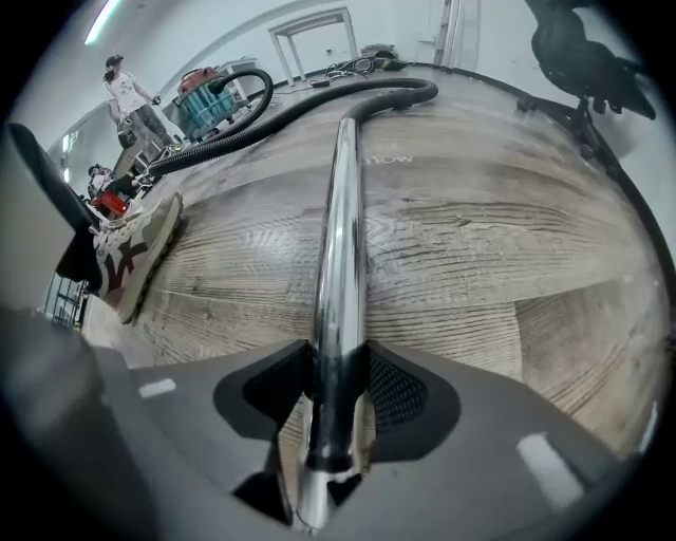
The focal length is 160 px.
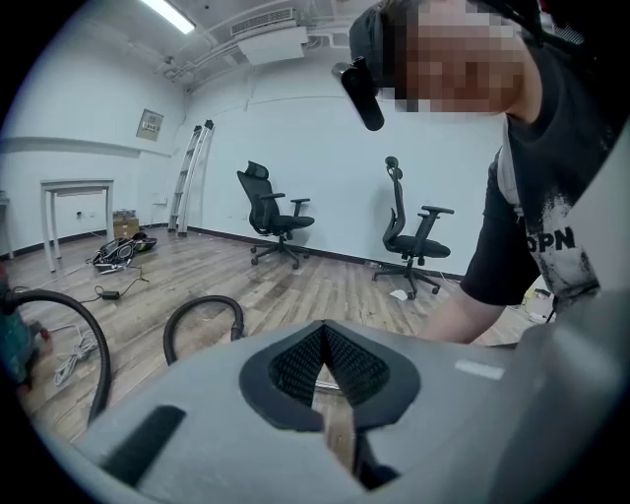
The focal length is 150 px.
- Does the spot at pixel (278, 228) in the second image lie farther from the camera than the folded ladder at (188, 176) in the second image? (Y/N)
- N
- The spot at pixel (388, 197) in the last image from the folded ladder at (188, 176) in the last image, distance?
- 288.1cm
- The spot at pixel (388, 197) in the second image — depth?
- 158.9cm
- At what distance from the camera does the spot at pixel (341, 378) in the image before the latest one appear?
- 9.6cm
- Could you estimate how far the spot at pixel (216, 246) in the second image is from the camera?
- 165.7cm
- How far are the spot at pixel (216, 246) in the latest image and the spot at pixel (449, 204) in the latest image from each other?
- 295.1cm
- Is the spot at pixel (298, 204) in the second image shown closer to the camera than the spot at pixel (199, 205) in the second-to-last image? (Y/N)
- N
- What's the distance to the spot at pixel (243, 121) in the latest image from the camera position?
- 170.9cm
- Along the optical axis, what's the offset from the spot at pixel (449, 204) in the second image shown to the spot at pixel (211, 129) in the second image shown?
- 31.5cm
